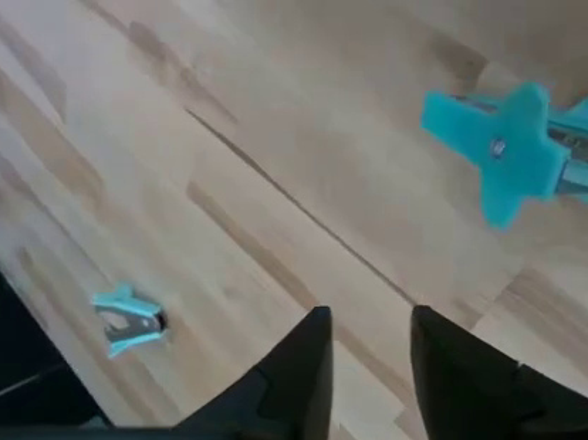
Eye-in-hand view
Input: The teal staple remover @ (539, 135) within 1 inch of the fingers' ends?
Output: No
